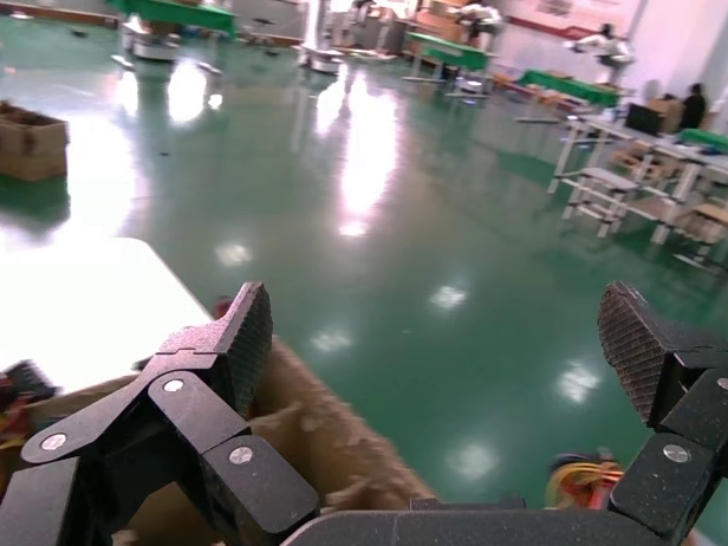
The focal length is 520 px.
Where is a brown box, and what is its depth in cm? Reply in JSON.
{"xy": [13, 140], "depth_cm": 257.5}
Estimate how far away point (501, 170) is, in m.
4.993
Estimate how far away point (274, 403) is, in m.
0.525
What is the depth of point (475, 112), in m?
7.063
